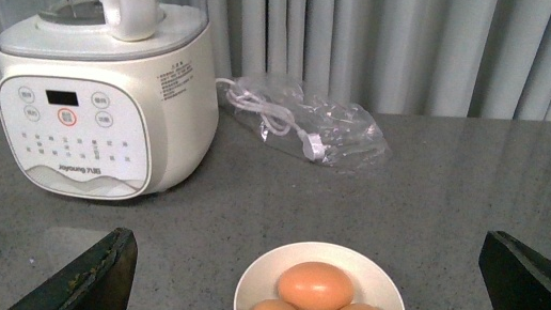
Q: Report the distance the white bowl located at [376, 290] lies ahead of the fingertips along the gripper's heading. A rough figure will do.
A: Approximately 148 mm
Q: Does the white bowl located at [376, 290] lie left or right of the jaws?
A: Right
Q: Where does the white bowl located at [376, 290] lie vertically with respect to the gripper's line of approach, according to the wrist camera? A rough figure will do.
A: 184 mm down
